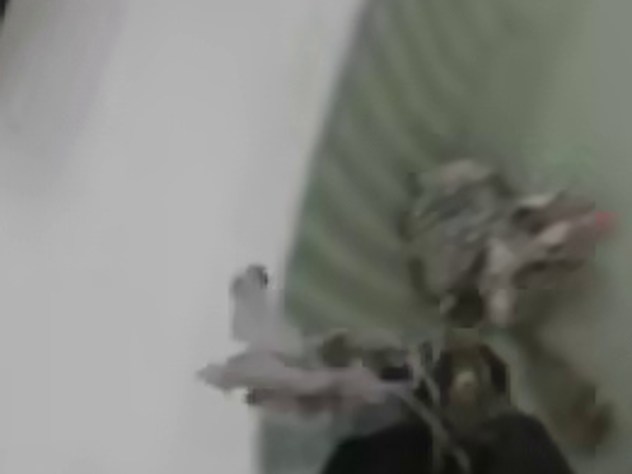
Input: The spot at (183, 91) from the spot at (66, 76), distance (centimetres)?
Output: 3.3 cm
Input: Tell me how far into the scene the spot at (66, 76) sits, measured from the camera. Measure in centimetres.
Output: 33.8 cm
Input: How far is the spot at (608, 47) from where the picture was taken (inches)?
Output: 12.1 in
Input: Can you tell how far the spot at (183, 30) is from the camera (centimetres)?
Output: 33.4 cm
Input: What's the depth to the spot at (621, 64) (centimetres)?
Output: 30.5 cm
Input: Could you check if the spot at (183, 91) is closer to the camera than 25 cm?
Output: no
